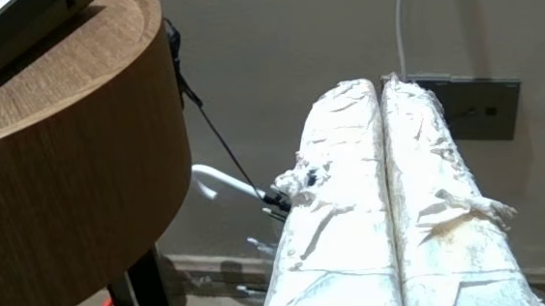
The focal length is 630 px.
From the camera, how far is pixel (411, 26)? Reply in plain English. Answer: In this image, the depth of pixel (411, 26) is roughly 74.9 centimetres.
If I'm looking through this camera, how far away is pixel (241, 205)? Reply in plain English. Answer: From the lens, pixel (241, 205) is about 101.8 centimetres away.
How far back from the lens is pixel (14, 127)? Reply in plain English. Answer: The distance from the camera to pixel (14, 127) comes out to 40.9 centimetres.
